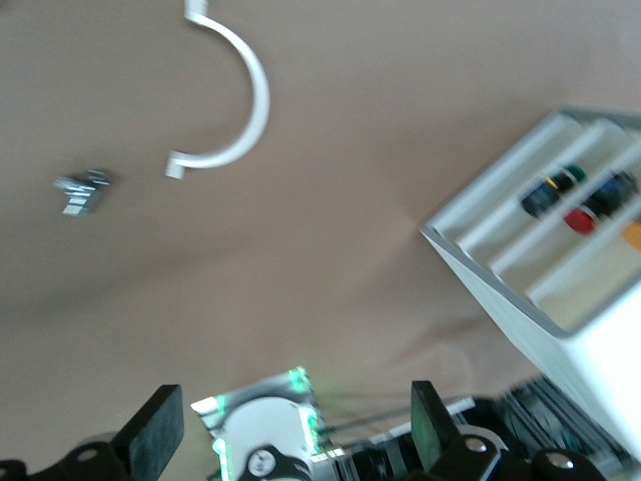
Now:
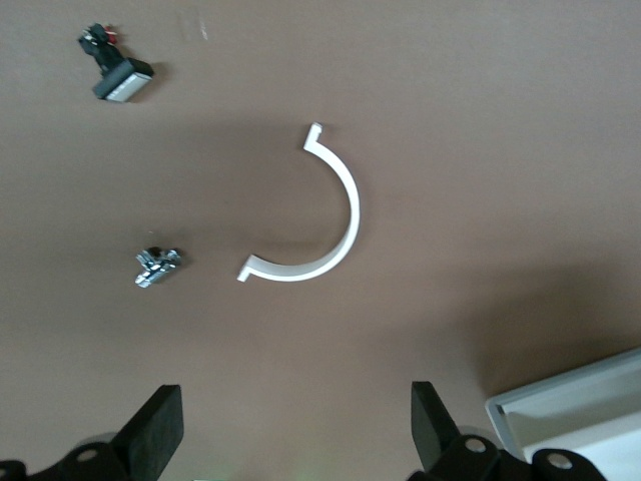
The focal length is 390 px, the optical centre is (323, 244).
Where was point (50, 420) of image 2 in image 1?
[24, 401]
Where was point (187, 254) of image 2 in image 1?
[110, 170]
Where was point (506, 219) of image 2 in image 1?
[387, 53]
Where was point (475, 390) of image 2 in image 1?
[408, 223]
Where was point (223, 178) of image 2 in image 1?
[121, 78]
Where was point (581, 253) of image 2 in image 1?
[454, 68]
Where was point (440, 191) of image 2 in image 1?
[325, 40]
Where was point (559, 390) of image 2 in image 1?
[471, 196]
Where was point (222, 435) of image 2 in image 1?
[205, 348]
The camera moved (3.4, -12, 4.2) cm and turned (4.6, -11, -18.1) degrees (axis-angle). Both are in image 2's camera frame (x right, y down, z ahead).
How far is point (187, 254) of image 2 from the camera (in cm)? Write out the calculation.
Match in image 1: (110, 170)
Lens distortion: small
Without the rotation = (110, 170) rotated by (-4.6, 11, 18.1) degrees = (225, 160)
Disparity in y = 160 − 254 = -94 px
Pixels from centre = 160 − 244 = -84 px
Depth = (focal length × move down − pixels from centre × move ahead) ÷ disparity = (390 × (-12) − (-84) × 4.2) ÷ (-94) = (-4680 − (-352.8)) ÷ (-94) = -4327.2 ÷ (-94) = 46.0 cm
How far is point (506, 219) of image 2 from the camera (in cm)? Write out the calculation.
Match in image 1: (387, 53)
Lens distortion: small
Without the rotation = (387, 53) rotated by (-4.6, 11, 18.1) degrees = (517, 121)
Disparity in y = 121 − 219 = -98 px
Pixels from centre = 121 − 244 = -123 px
Depth = (focal length × move down − pixels from centre × move ahead) ÷ disparity = (390 × (-12) − (-123) × 4.2) ÷ (-98) = (-4680 − (-516.6)) ÷ (-98) = -4163.4 ÷ (-98) = 42.5 cm
